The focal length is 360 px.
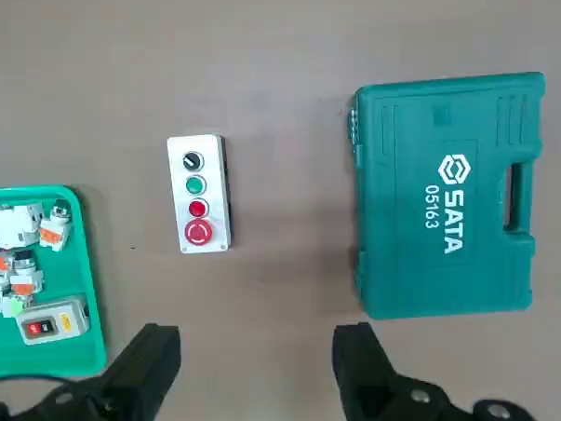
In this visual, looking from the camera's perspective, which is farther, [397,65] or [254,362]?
[254,362]

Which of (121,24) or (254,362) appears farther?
(254,362)

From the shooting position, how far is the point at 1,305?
597 millimetres

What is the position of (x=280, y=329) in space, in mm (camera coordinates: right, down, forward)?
(0, 208, 628)

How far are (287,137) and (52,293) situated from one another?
48.5 cm

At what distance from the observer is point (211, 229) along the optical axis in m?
0.517

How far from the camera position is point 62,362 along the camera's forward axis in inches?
25.21

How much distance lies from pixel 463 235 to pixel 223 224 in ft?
1.144

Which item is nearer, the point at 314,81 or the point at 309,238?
the point at 314,81

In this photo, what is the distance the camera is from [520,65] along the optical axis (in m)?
0.539

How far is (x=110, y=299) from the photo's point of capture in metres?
0.626

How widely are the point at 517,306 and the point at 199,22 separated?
641mm

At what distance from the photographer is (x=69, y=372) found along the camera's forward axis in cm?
63.7

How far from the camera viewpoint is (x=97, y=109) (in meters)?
0.565

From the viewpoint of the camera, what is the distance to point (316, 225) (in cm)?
59.1

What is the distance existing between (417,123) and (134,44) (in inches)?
17.00

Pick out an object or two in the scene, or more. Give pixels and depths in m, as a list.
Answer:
- red emergency stop button [197,232]: 0.507 m
- white button box [197,194]: 0.509 m
- green SATA case [447,196]: 0.508 m

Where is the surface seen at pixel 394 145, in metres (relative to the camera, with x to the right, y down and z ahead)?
(0.158, -0.089, 0.497)
